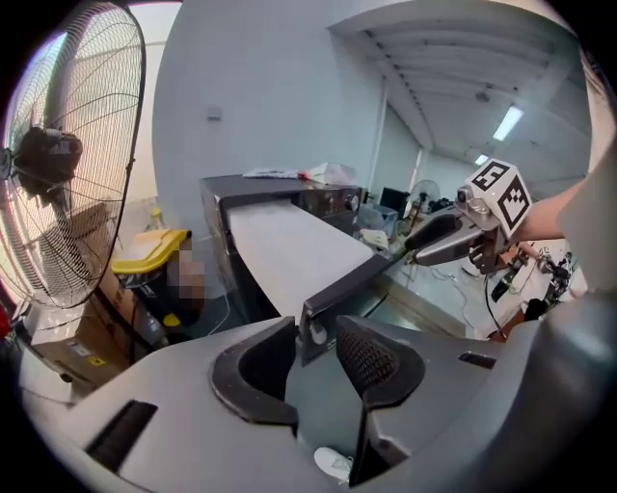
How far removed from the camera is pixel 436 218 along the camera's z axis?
208mm

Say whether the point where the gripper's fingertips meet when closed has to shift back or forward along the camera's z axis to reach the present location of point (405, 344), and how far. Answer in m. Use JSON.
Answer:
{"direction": "back", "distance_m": 0.057}

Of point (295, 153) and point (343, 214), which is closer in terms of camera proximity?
point (343, 214)

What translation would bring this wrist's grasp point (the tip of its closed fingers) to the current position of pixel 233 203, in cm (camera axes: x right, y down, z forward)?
(-17.9, -14.5, 18.1)

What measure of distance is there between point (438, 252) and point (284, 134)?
1231mm

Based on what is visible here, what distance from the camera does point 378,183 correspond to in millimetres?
2493

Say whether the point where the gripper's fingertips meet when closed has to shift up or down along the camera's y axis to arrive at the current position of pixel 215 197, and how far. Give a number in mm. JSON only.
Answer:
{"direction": "up", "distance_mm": 158}

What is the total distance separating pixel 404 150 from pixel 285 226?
4.091 m

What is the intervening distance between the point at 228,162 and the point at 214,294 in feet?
3.147

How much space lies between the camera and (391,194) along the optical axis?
2.347 m

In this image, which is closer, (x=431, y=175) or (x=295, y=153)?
(x=295, y=153)

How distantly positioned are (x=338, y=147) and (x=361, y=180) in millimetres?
700

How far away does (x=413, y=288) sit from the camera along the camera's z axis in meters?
1.722

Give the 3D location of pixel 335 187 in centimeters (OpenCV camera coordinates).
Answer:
(8.8, -21.5, 51.2)

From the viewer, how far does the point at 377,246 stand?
1.127 m

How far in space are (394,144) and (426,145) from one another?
2870mm

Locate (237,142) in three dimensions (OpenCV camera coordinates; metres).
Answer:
(-0.484, -0.677, 0.773)

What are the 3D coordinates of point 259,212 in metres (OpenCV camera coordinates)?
(-0.119, -0.076, 0.319)

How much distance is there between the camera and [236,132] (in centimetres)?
73.6

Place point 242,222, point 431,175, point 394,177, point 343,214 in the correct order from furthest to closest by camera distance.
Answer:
point 431,175
point 394,177
point 343,214
point 242,222

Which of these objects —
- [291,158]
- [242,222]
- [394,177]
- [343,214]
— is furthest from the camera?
[394,177]

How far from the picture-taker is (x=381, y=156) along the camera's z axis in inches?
85.92

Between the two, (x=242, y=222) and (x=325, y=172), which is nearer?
(x=242, y=222)

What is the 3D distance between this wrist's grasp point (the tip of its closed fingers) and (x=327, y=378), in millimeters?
849

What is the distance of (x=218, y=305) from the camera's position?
970 mm

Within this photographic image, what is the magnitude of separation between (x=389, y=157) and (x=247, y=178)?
299.7 centimetres

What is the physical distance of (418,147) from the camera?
3552 millimetres
